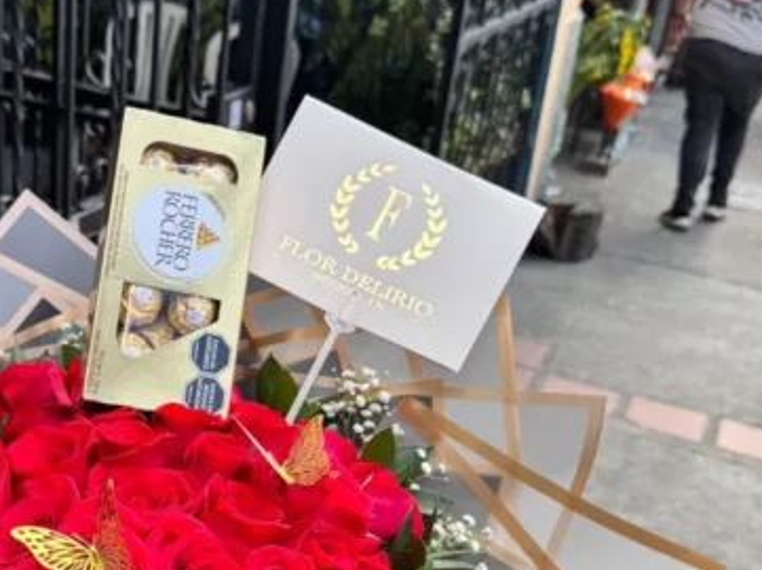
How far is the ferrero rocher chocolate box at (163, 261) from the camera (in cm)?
103.6
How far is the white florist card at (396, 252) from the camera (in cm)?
107.4
